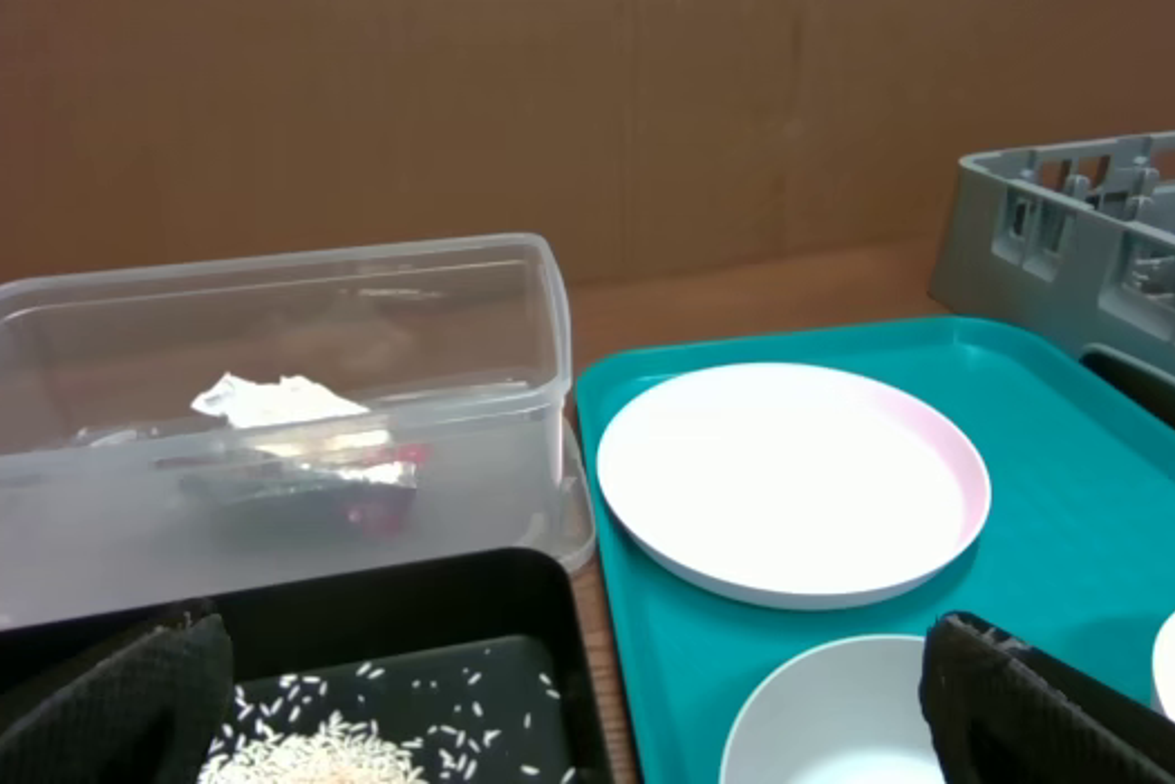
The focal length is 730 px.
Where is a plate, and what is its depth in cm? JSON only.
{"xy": [793, 482], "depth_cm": 37.1}
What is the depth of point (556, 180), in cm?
58.4
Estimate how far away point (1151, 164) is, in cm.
56.7
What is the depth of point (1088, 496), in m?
0.355
